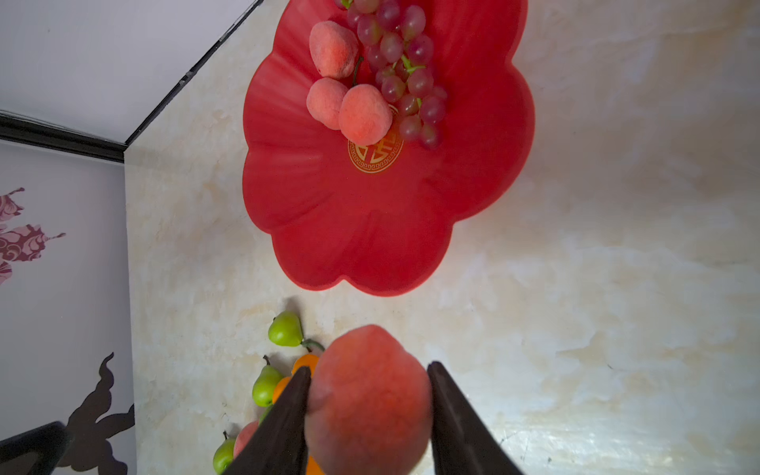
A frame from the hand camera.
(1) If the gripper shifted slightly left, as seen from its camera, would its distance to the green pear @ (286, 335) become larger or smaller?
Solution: Smaller.
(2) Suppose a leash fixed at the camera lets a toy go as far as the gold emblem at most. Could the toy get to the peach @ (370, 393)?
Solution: Yes.
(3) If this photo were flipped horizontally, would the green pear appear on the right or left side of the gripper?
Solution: Right.
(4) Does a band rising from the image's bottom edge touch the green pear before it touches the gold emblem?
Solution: Yes.
